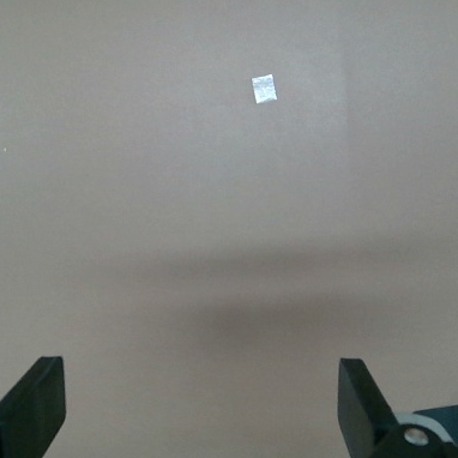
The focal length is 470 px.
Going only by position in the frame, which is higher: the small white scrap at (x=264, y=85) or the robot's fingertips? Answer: The small white scrap at (x=264, y=85) is higher in the frame.
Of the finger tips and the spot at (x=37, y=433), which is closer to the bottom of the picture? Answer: The spot at (x=37, y=433) is closer to the bottom edge than the finger tips.
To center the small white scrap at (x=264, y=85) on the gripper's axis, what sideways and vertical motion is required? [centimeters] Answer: In the end effector's frame, pointing the fingers straight at the small white scrap at (x=264, y=85) calls for a shift of 4.7 centimeters right and 15.3 centimeters up.
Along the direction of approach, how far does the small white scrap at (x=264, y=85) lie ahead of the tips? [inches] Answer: For the fingertips to be even with the small white scrap at (x=264, y=85), the arm must advance 15.2 inches.
